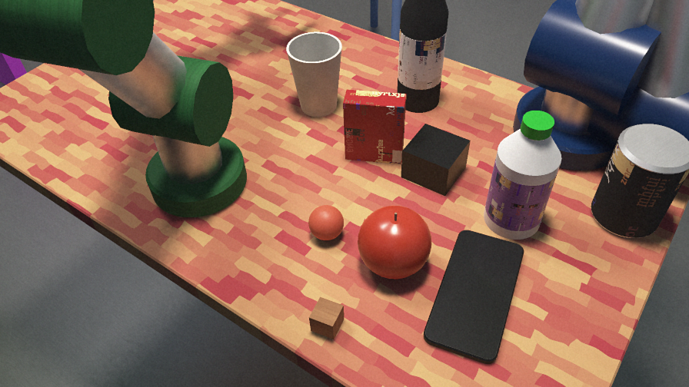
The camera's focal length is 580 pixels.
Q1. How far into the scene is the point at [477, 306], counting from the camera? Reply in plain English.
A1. The depth is 0.589 metres.

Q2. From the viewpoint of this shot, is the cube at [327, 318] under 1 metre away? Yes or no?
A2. yes

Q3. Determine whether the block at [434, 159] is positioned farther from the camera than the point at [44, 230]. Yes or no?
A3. no

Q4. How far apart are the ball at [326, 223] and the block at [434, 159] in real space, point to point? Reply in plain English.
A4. It comes to 0.152 metres.

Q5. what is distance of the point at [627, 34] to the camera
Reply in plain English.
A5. Estimated at 0.623 metres.

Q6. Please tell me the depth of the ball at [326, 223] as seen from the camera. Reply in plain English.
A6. Somewhere near 0.635 metres.

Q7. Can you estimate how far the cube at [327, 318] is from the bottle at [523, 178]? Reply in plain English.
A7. The distance is about 0.240 metres.

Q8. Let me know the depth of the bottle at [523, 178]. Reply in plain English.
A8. Somewhere near 0.586 metres.

